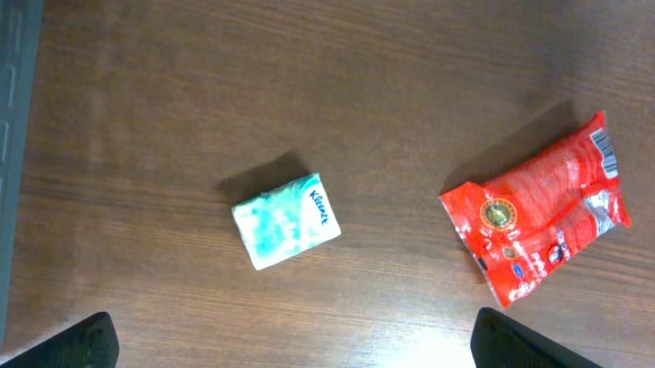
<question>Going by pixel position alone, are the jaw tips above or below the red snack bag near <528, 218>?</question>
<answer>below</answer>
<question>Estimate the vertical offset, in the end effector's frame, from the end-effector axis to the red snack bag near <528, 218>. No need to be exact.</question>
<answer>8 cm down</answer>
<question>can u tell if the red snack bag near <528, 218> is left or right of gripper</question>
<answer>right</answer>
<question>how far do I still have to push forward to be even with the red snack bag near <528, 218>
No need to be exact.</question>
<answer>20 cm</answer>
